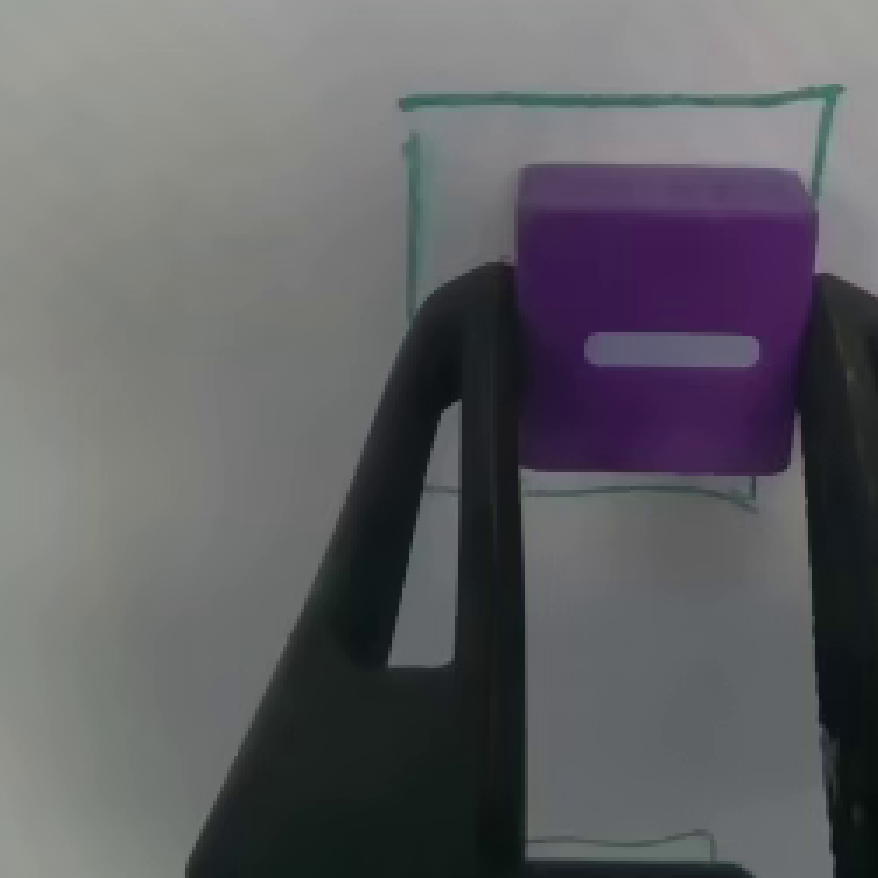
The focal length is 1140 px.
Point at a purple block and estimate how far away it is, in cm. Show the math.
Pixel: (662, 246)
Edges: (668, 169), (668, 470)
Size in pixels = 470 - 169 = 301 px
Real size ~ 3.2 cm
Distance = focal length * real size / size in pixels = 1140 * 3.2 / 301 = 12.1 cm
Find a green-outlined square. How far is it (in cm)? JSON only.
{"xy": [421, 103], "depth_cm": 11.9}
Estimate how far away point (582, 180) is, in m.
0.119
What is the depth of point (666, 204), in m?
0.114
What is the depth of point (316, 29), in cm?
11.5
